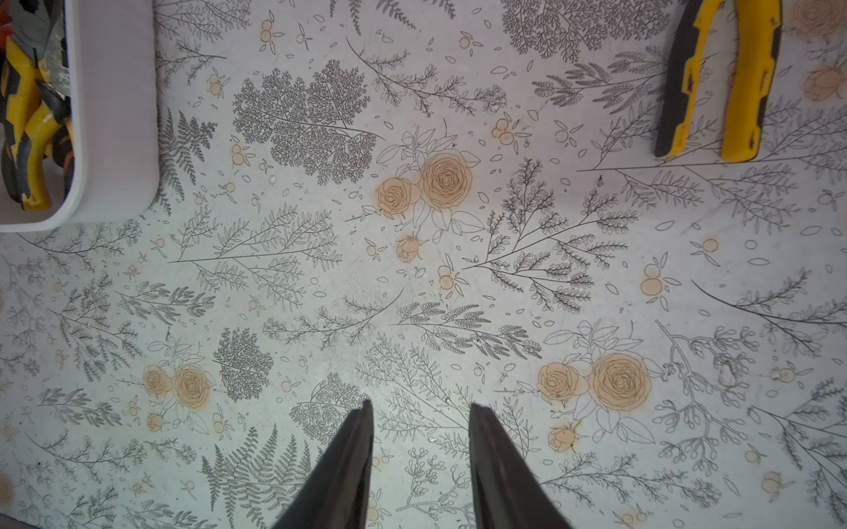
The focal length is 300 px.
- Shift needed to aim at the storage box at (115, 137), excluding any forward motion, in cm? Answer in a sentence.
- The horizontal and vertical correction to target the storage box at (115, 137) is 24.0 cm left and 6.4 cm up.
- Guess how far the storage box at (115, 137) is from the lens. (in cm) Answer in a sentence.
- The picture puts the storage box at (115, 137) at a depth of 23.3 cm.
